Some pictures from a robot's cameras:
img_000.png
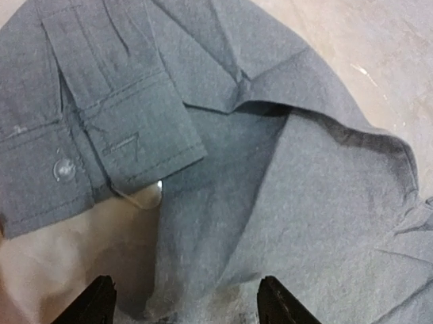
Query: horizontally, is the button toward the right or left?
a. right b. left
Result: b. left
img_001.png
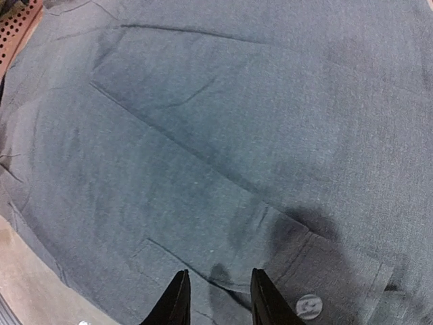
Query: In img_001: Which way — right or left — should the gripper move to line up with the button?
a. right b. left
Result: a. right
